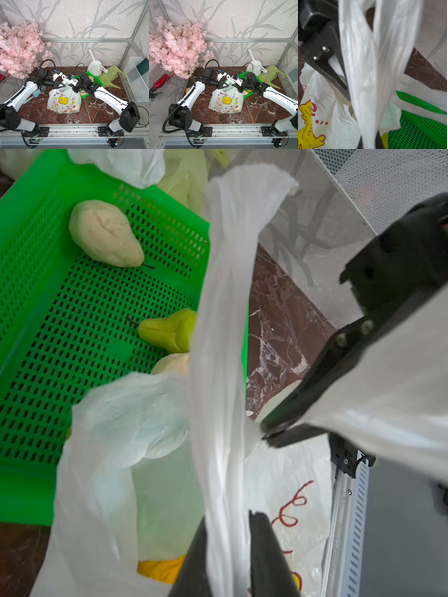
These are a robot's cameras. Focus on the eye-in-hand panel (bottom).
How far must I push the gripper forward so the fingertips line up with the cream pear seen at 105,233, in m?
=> Approx. 0.306 metres
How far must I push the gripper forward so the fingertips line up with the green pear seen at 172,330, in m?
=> Approx. 0.268 metres
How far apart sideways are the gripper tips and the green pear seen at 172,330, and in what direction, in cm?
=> Left 8.1 centimetres
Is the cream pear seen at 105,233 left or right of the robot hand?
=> Left
